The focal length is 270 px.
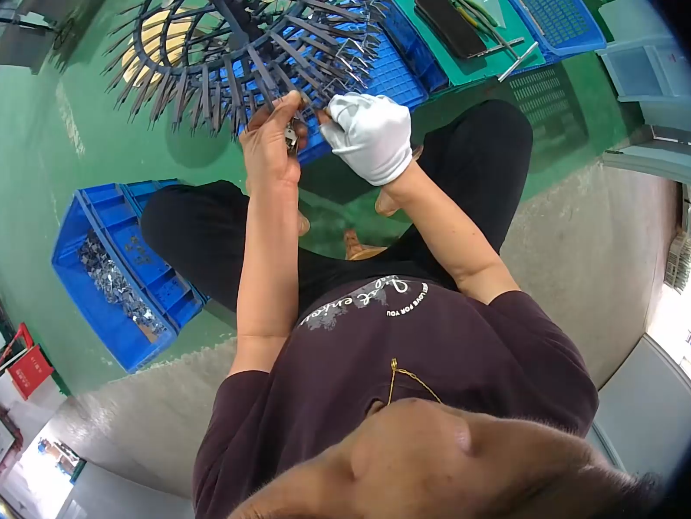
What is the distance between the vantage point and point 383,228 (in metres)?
0.822

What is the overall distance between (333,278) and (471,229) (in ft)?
0.754

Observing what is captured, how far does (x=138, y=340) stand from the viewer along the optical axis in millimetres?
579

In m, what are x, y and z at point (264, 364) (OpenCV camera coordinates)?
(-0.087, 0.116, 0.267)

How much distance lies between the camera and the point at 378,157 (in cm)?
27.4

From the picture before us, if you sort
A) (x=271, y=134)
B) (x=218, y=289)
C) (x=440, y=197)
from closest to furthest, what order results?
(x=271, y=134) < (x=440, y=197) < (x=218, y=289)

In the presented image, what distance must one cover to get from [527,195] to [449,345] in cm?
89.3

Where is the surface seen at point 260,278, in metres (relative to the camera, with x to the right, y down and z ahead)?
(-0.104, 0.023, 0.314)

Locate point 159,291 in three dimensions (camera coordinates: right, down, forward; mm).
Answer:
(-407, 73, 482)

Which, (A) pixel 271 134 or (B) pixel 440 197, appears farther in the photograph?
(B) pixel 440 197

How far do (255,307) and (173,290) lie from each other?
333 millimetres

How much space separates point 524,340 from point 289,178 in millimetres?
289

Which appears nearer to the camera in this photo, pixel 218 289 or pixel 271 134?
pixel 271 134

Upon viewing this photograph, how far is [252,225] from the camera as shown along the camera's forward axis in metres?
0.291

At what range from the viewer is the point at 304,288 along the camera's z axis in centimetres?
42.9

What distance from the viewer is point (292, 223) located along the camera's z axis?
30.3 cm

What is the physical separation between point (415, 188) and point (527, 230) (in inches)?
31.37

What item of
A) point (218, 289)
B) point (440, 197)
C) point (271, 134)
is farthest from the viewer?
point (218, 289)

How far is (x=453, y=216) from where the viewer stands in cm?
33.3

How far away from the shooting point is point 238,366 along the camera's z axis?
278mm

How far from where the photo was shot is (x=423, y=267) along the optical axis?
1.378 feet

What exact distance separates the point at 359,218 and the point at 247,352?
585mm
